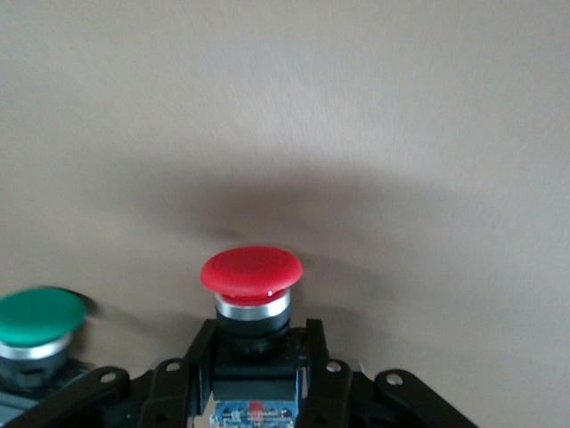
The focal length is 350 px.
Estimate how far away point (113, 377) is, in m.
0.11
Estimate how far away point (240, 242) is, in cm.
16.3
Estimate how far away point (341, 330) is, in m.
0.17
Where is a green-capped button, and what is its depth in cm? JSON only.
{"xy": [36, 316], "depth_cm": 15.3}
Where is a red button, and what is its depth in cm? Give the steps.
Pixel: (250, 275)
Edge pixels: (200, 280), (301, 271)
Span in pixels = sqrt((301 - 200)^2 + (280 - 271)^2) = 101 px
Physical span ≈ 3.8 cm
Depth = focal length * physical span / span in pixels = 350 * 3.8 / 101 = 13.2 cm
